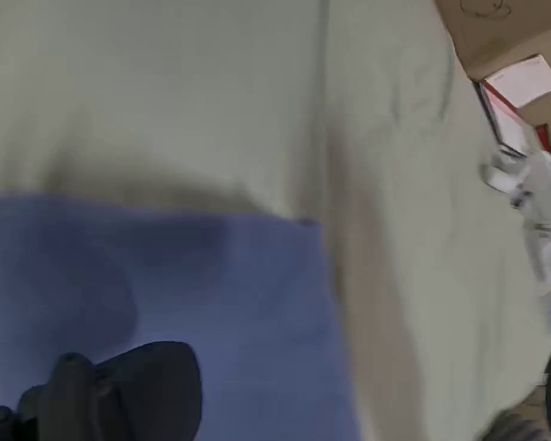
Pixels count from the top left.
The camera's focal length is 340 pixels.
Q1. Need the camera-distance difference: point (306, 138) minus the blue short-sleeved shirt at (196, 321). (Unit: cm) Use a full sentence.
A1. Relative to the blue short-sleeved shirt at (196, 321), point (306, 138) is further back by 9.3 cm.

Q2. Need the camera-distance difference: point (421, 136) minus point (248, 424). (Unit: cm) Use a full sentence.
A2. Relative to point (248, 424), point (421, 136) is further back by 19.5 cm.

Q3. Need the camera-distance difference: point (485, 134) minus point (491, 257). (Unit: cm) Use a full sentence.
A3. Relative to point (491, 257), point (485, 134) is further back by 12.1 cm.

